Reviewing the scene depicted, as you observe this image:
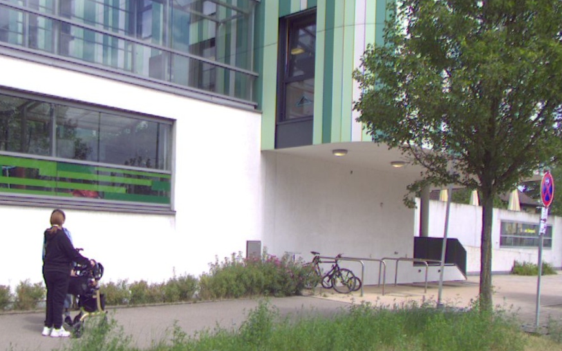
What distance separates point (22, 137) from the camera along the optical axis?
13.2 m

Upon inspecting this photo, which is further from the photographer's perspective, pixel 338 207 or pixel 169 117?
pixel 338 207

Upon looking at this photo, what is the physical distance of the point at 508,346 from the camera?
344 inches

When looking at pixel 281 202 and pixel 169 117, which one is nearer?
pixel 169 117

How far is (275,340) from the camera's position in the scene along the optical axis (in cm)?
806

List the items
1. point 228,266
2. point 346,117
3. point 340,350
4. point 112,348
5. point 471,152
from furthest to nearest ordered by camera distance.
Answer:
point 346,117, point 228,266, point 471,152, point 340,350, point 112,348

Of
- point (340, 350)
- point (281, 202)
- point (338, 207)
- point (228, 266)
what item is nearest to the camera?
point (340, 350)

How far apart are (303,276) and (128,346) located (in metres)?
8.57

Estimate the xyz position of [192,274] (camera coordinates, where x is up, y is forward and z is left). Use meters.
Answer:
(-2.23, 14.93, 2.05)

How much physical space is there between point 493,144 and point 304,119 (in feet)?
22.0

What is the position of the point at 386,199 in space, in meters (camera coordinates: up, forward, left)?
(-0.78, 21.83, -3.28)

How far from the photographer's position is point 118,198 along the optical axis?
43.9 feet

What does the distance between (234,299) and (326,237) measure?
6.30 m

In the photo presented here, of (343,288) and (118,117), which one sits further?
(343,288)

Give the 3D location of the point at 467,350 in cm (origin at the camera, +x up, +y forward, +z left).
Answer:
(-200, 799, -214)

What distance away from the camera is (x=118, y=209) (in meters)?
13.3

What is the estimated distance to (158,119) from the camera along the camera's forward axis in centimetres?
1446

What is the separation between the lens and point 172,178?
1471 centimetres

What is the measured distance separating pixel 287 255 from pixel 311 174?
3.42 meters

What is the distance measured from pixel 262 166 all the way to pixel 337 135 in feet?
7.46

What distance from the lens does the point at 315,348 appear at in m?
7.01

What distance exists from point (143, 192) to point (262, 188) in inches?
127

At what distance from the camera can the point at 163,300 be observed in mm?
12146
